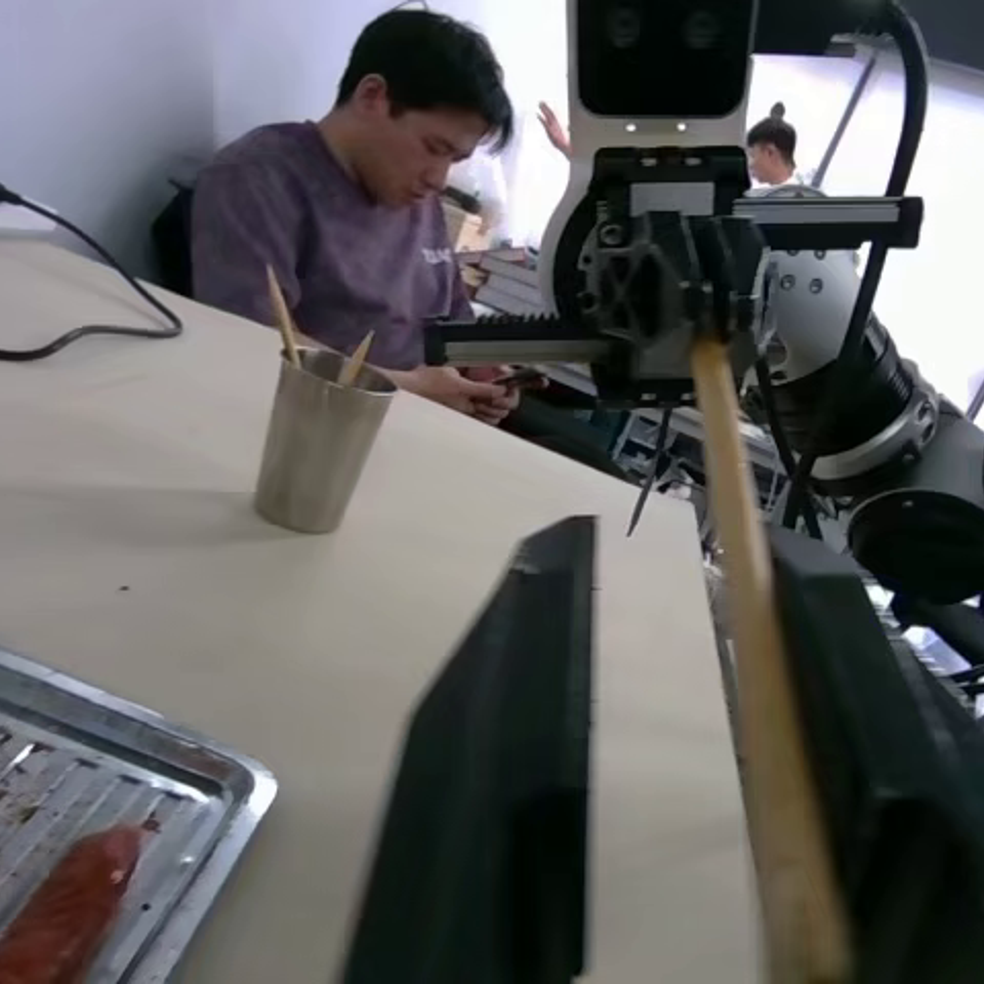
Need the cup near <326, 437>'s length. approx. 10.1cm
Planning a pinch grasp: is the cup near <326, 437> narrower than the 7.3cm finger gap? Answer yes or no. yes
